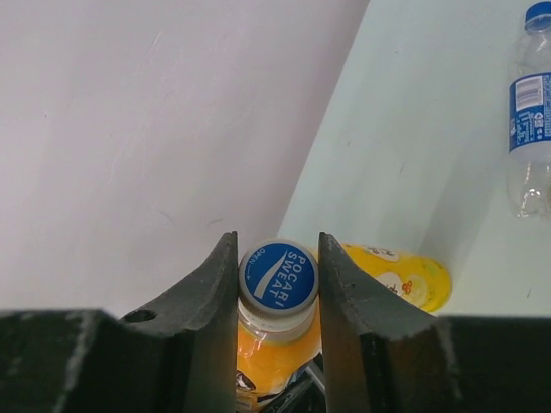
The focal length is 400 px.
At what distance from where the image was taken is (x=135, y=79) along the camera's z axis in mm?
653

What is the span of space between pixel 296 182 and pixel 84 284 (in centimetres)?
46.0

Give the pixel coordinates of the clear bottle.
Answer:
(545,105)

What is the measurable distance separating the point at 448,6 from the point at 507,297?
42.2 cm

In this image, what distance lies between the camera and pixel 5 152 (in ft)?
1.992

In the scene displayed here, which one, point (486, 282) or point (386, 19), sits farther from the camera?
point (386, 19)

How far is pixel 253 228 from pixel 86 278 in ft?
1.093

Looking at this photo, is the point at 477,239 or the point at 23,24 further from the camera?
the point at 23,24

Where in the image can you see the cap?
(278, 276)

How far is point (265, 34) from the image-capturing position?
721 millimetres

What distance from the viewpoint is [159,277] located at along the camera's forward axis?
79.2 centimetres

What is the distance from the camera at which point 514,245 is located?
41.7 cm

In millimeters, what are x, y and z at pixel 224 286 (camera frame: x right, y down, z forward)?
(-12, 19, 96)

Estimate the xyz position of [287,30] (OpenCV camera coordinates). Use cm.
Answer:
(2.3, -33.3, 73.7)

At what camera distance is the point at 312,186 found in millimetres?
751

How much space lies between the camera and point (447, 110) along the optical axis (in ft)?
1.727

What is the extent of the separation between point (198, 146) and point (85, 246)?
10.62 inches

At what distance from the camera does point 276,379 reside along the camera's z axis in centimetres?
16.0

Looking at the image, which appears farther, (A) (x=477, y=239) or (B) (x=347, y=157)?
(B) (x=347, y=157)
